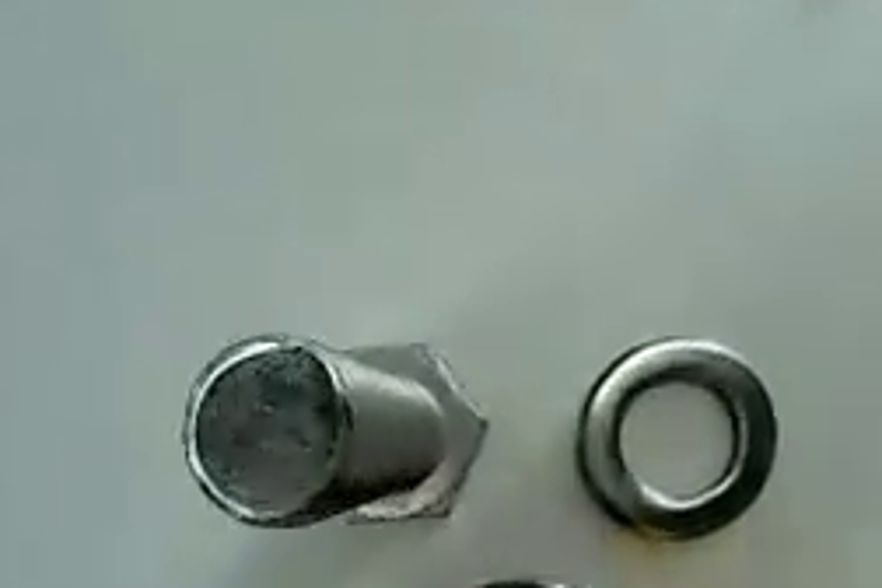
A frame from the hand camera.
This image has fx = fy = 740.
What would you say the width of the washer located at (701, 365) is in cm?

3.5cm

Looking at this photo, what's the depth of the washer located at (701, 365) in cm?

12.9cm.

